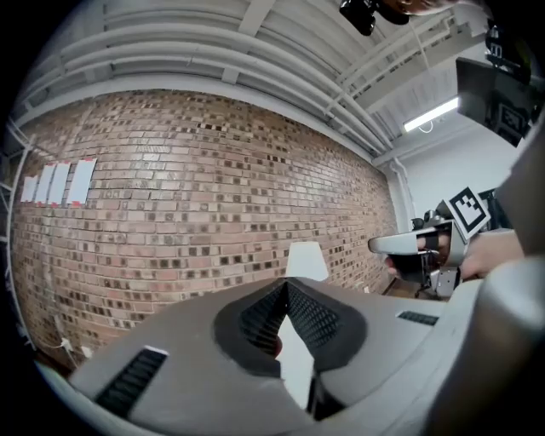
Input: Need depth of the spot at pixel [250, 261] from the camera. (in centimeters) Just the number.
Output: 72.2
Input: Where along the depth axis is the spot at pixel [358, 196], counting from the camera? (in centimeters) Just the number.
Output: 151.4
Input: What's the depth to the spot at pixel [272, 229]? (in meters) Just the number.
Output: 0.833
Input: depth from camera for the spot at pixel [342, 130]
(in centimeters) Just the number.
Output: 163.8
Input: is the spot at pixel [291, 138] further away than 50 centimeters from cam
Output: Yes.
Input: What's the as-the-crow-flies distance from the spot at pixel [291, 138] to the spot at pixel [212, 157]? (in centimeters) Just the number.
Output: 75.2
